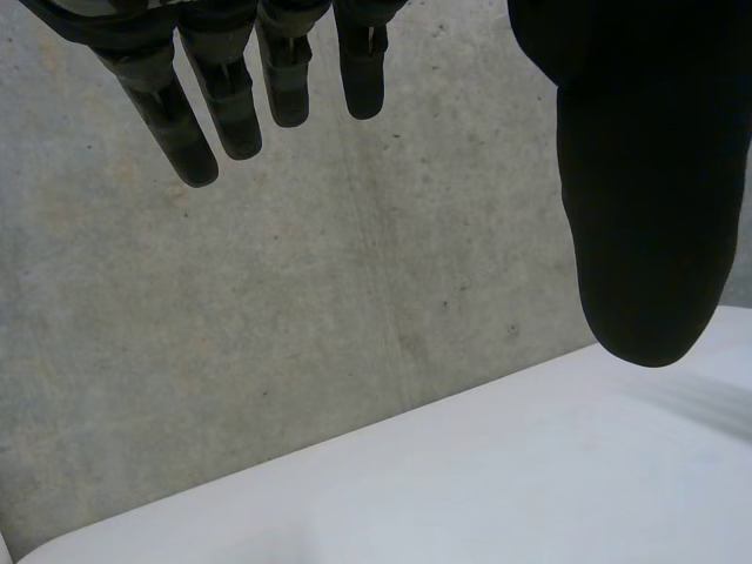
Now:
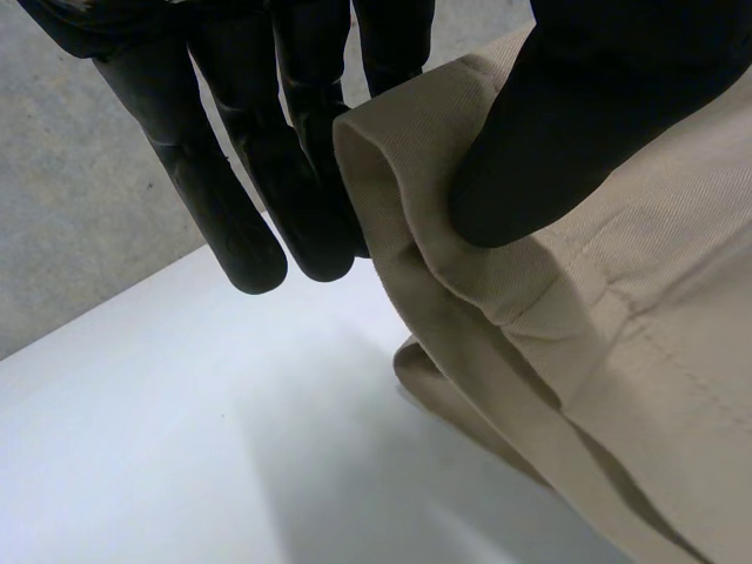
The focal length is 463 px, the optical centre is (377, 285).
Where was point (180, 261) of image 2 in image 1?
[268, 464]
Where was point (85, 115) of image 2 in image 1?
[235, 332]
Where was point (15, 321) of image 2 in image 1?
[117, 489]
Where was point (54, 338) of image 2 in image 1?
[143, 517]
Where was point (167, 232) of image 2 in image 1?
[266, 434]
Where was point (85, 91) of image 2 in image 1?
[241, 314]
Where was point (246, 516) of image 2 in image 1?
out of view
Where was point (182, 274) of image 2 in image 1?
[269, 483]
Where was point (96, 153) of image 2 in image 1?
[233, 361]
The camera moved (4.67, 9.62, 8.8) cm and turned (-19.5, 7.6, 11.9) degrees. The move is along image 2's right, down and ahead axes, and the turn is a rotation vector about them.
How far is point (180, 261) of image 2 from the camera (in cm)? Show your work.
In image 1: (268, 464)
Lens distortion: small
Corrected for the turn = (268, 464) rotated by (19.5, -7.6, -11.9) degrees = (234, 326)
Parallax in y = 326 - 261 = 65 px
Pixels from centre = 326 - 285 = 41 px
Depth = (focal length × move down - pixels from centre × move ahead) / parallax = (463 × 9.62 - 41 × 8.8) / 65 = (4454.06 - 360.8) / 65 = 4093.26 / 65 = 63.0 cm
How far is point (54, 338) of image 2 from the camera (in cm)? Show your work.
In image 1: (143, 517)
Lens distortion: small
Corrected for the turn = (143, 517) rotated by (19.5, -7.6, -11.9) degrees = (130, 398)
Parallax in x = 130 - 54 = 76 px
Pixels from centre = 130 - 377 = -247 px
Depth = (focal length × move right - pixels from centre × move ahead) / parallax = (463 × 4.67 - (-247) × 8.8) / 76 = (2162.21 - (-2173.6)) / 76 = 4335.81 / 76 = 57.1 cm
